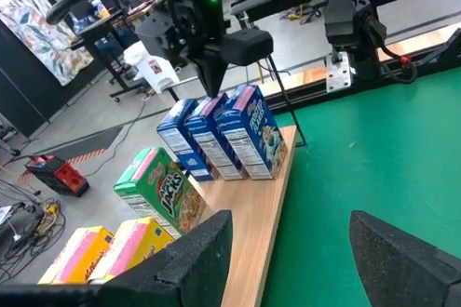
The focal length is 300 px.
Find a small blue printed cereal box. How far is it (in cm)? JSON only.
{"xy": [200, 122], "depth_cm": 41.7}
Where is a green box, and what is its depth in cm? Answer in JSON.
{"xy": [155, 189], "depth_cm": 38.5}
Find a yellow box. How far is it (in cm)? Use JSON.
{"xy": [70, 270], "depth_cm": 28.4}
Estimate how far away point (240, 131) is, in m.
0.405
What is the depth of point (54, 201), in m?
2.688
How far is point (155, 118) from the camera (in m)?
3.220
